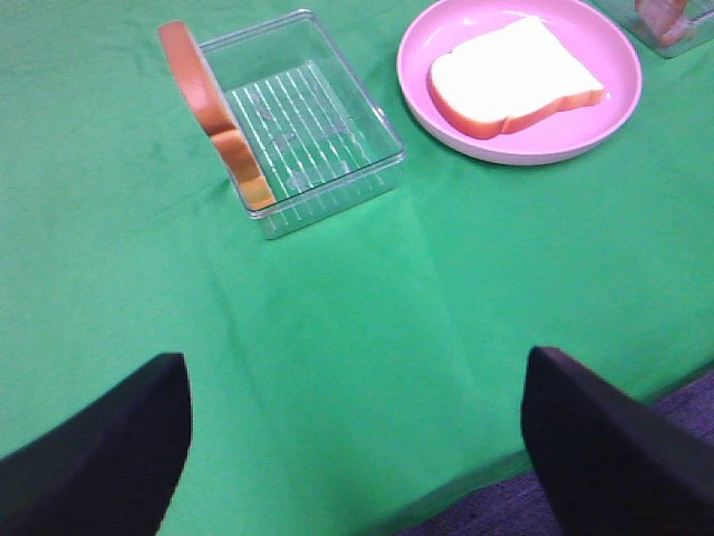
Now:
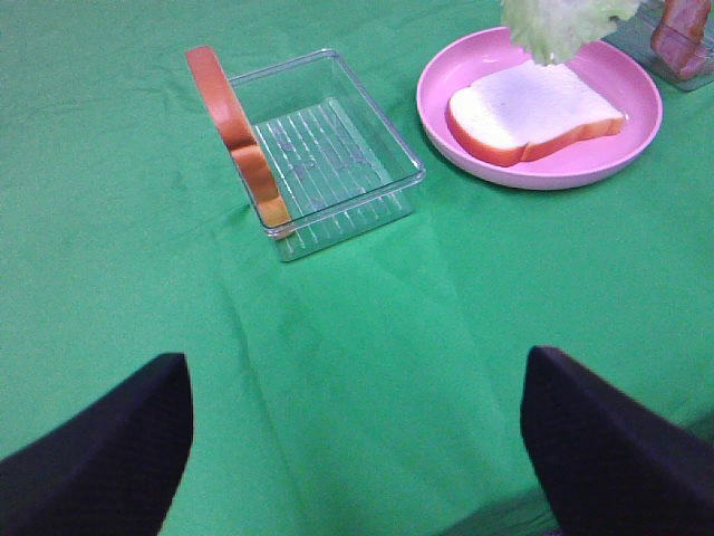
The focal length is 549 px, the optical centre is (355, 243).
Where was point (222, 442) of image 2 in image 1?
[216, 419]
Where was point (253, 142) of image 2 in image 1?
[232, 126]
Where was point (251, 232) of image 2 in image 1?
[233, 207]
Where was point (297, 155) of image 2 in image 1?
[277, 125]
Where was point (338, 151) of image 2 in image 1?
[319, 120]
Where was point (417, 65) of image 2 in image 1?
[398, 25]
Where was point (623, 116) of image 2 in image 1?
[602, 86]
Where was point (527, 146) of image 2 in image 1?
[507, 119]
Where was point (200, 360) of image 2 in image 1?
[190, 339]
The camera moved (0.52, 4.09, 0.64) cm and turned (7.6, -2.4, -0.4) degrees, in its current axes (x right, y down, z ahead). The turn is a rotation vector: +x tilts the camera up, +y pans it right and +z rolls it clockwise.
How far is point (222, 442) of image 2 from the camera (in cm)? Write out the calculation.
Same point in image 1: (216, 419)
Lens distortion: small
With the camera's turn undone = (216, 419) rotated by (-7.6, 2.4, 0.4) degrees = (232, 500)
Disparity in y = 500 - 442 = 58 px
Pixels from centre = 500 - 243 = 257 px
Depth = (focal length * move down - pixels from centre * move ahead) / disparity = (549 * 4.09 - 257 * 0.64) / 58 = (2245.41 - 164.48) / 58 = 2080.93 / 58 = 35.9 cm
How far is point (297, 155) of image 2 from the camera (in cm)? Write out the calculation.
Same point in image 1: (277, 125)
Lens distortion: small
With the camera's turn undone = (277, 125) rotated by (-7.6, 2.4, 0.4) degrees = (302, 199)
Disparity in y = 199 - 155 = 44 px
Pixels from centre = 199 - 243 = -44 px
Depth = (focal length * move down - pixels from centre * move ahead) / disparity = (549 * 4.09 - (-44) * 0.64) / 44 = (2245.41 - (-28.16)) / 44 = 2273.57 / 44 = 51.7 cm
